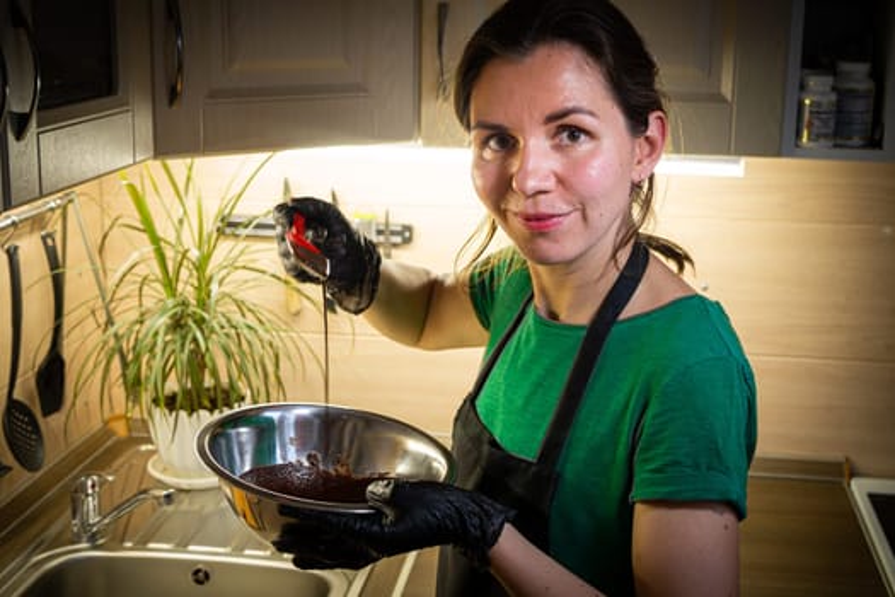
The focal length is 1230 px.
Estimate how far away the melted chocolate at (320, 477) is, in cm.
148.4
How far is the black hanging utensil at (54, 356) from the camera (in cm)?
218.9
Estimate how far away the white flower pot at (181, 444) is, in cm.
215.2
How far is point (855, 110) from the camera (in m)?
1.863
